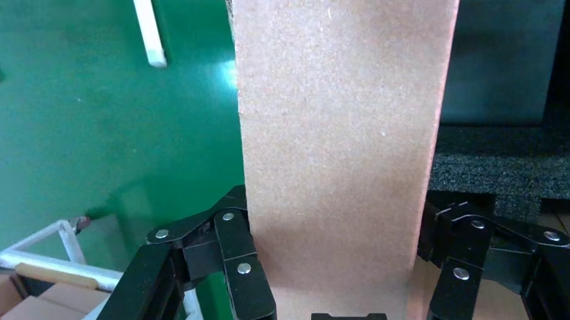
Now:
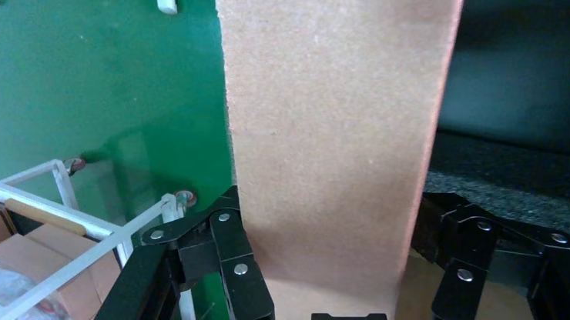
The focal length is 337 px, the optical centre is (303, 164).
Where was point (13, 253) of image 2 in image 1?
[28, 315]
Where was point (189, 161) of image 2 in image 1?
[192, 203]
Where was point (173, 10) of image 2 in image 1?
[163, 63]
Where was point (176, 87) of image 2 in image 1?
[172, 133]
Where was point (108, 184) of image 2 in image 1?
[113, 239]
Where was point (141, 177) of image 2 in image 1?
[146, 226]
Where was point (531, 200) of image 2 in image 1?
[502, 163]
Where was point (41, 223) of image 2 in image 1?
[52, 283]
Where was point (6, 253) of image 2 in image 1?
[21, 316]
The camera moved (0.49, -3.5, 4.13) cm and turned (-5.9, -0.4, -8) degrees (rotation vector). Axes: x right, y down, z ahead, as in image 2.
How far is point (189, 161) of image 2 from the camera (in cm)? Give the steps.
Same point in image 1: (192, 203)
Lens distortion: small
Corrected for the turn = (192, 203) rotated by (5.9, 0.4, 8) degrees = (193, 153)
Shift in y = 153 - 161 = -8 px, too small to triangulate
Estimated depth ~ 146.6 cm
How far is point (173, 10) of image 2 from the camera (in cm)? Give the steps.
Same point in image 1: (163, 63)
Lens distortion: small
Corrected for the turn = (163, 63) rotated by (5.9, 0.4, 8) degrees = (179, 5)
Shift in x = 179 - 173 = 6 px, too small to triangulate
Estimated depth ~ 113.0 cm
